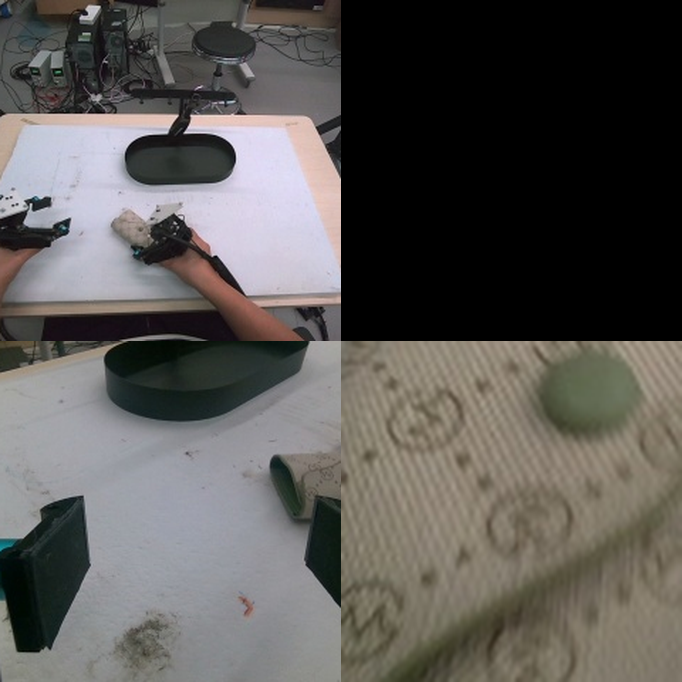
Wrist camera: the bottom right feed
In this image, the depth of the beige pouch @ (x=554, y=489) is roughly 7.7 cm.
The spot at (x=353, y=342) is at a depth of 9.2 cm.
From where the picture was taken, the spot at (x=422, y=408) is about 8.3 cm away.
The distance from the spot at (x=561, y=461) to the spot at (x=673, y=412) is 1.3 cm.
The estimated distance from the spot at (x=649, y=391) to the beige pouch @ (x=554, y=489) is 1.6 cm.
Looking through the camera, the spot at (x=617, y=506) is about 7.6 cm away.
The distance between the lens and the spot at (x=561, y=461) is 7.8 cm.
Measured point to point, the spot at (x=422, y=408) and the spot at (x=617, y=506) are 2.4 cm apart.
